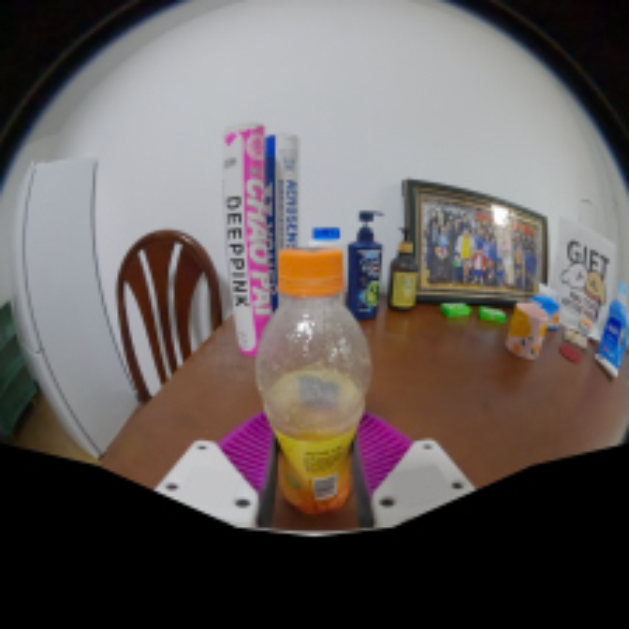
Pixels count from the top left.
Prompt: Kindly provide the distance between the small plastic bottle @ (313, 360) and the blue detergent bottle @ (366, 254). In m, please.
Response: 0.437 m

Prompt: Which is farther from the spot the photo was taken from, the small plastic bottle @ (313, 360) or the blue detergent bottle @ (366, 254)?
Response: the blue detergent bottle

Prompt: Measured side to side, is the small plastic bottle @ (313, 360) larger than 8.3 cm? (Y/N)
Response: N

